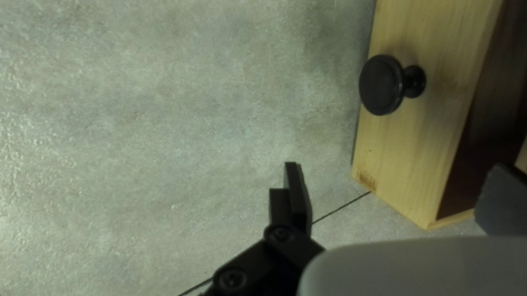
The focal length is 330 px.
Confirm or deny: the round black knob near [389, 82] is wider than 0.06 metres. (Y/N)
N

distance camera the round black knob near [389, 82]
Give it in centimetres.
16.0 centimetres

